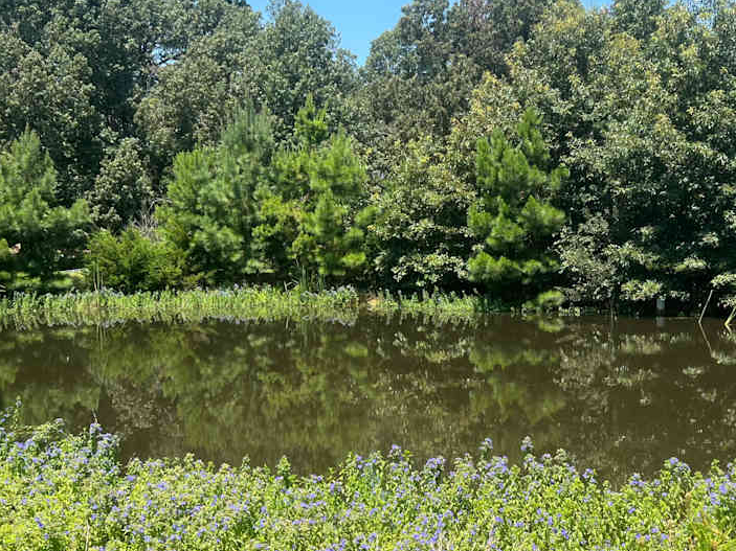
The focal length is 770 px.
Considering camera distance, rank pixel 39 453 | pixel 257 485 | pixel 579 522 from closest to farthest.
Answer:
pixel 579 522
pixel 257 485
pixel 39 453

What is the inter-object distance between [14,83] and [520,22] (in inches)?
756

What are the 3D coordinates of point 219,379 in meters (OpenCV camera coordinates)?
(-2.39, 1.71, 12.75)

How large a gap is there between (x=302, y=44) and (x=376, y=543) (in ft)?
101

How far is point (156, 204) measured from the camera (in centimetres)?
2933

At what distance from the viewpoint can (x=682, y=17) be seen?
18770 mm

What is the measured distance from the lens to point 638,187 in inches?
720

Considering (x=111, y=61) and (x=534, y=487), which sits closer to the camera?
(x=534, y=487)

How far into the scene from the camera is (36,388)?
39.9 feet

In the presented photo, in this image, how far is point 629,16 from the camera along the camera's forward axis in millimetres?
22496

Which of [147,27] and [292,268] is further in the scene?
[147,27]

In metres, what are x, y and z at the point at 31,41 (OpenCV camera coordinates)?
(-13.52, -9.42, 33.92)

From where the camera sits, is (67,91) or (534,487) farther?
(67,91)

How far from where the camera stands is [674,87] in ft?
59.4

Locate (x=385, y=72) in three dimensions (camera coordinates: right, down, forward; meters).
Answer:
(1.05, -10.45, 40.99)

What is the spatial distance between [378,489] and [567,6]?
20862 mm

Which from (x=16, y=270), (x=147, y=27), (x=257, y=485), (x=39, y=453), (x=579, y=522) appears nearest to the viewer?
(x=579, y=522)

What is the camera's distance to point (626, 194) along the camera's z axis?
18.8m

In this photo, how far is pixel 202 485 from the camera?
5209 millimetres

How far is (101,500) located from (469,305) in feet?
52.5

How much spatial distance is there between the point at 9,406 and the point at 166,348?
5.38 meters

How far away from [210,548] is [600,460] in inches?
179

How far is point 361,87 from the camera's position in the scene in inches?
1374
